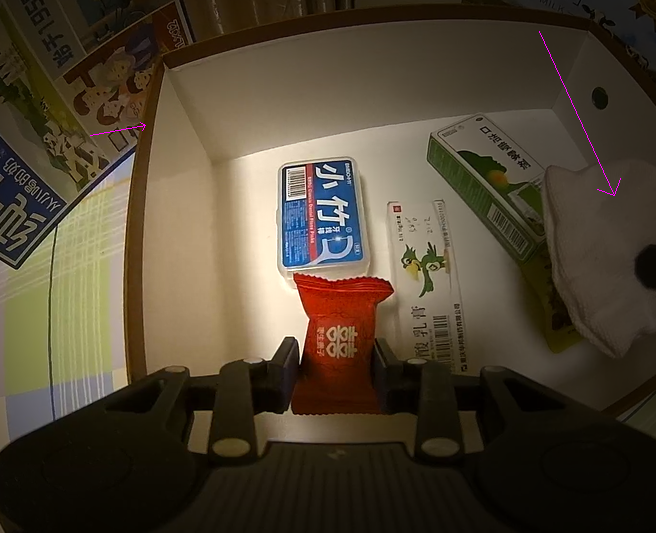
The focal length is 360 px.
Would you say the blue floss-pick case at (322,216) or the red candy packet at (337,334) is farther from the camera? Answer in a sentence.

I'd go with the blue floss-pick case.

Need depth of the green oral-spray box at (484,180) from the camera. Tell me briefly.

22.1 centimetres from the camera.

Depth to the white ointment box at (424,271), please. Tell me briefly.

Estimated at 20.8 centimetres.

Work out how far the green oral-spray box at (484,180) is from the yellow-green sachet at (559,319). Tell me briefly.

10.7 centimetres or so.

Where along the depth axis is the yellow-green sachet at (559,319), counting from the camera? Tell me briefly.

Approximately 19.8 centimetres.

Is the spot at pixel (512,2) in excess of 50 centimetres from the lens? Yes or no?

No.

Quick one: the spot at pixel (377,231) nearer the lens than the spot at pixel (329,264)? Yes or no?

No.

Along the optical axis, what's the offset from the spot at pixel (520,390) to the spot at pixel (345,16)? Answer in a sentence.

My estimate is 10.2 centimetres.

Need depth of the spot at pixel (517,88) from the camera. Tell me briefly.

Roughly 25.9 centimetres.

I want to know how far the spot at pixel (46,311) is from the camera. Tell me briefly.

About 24.3 centimetres from the camera.

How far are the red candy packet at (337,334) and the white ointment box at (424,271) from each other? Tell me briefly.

Looks like 8.7 centimetres.

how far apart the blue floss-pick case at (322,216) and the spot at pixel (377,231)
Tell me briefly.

Roughly 4.6 centimetres.

